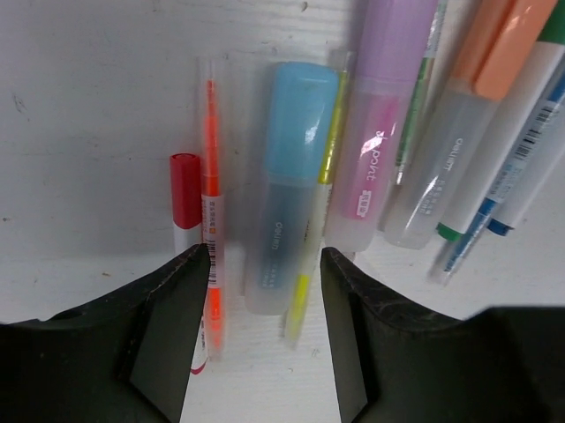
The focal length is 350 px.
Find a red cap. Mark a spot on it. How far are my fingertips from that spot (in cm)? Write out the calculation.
Where the fingertips would meet: pixel (263, 253), depth: about 14.9 cm
Red cap: pixel (185, 165), depth: about 14.0 cm
Ahead = object depth - fingertip depth = 14.0 - 14.9 = -0.9 cm
Right of the fingertips: about -3.1 cm
Down from the fingertips: about -3.7 cm
Distance = sqrt(ahead^2 + right^2 + down^2) = sqrt((-0.9)^2 + (-3.1)^2 + (-3.7)^2) = 4.9 cm
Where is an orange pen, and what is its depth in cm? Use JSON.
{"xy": [213, 198], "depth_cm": 15.1}
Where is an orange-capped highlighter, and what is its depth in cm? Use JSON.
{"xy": [507, 26], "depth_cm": 12.5}
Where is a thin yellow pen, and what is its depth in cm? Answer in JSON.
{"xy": [316, 222], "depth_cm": 16.5}
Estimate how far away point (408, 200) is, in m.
0.162
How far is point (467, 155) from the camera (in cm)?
15.2
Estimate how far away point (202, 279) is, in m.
0.135
